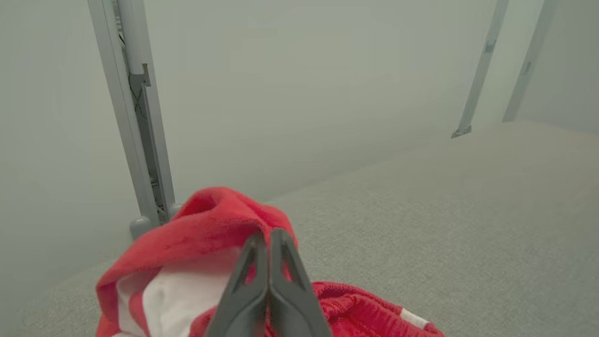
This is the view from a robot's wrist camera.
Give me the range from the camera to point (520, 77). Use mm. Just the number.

1096

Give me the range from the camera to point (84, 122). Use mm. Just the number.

483

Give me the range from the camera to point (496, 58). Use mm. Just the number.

1142

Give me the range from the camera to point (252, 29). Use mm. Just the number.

617

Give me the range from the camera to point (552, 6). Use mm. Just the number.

995

